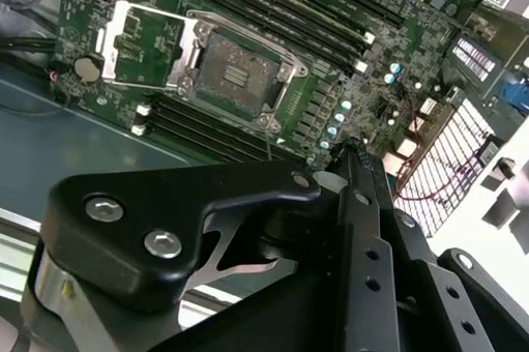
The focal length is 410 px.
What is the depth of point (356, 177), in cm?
13.7
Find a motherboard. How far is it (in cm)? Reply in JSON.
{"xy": [227, 56], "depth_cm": 33.0}
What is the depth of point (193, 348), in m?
0.063
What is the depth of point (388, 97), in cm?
34.4
